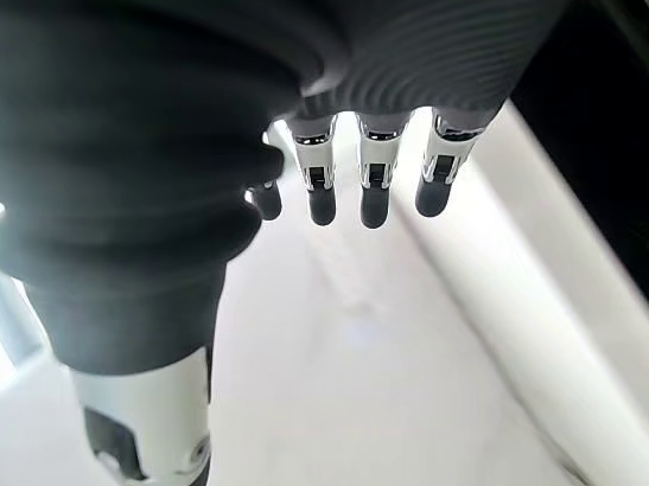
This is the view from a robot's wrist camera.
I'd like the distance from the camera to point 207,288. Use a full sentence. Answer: In this image, the depth of point 207,288 is roughly 6.5 centimetres.
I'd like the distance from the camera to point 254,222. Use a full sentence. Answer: In this image, the depth of point 254,222 is roughly 7.0 centimetres.
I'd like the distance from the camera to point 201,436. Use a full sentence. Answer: In this image, the depth of point 201,436 is roughly 7.5 centimetres.
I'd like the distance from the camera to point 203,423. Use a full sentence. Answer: In this image, the depth of point 203,423 is roughly 7.4 centimetres.
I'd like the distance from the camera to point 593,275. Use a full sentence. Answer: In this image, the depth of point 593,275 is roughly 26.8 centimetres.
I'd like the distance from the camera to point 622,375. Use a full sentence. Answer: In this image, the depth of point 622,375 is roughly 26.6 centimetres.
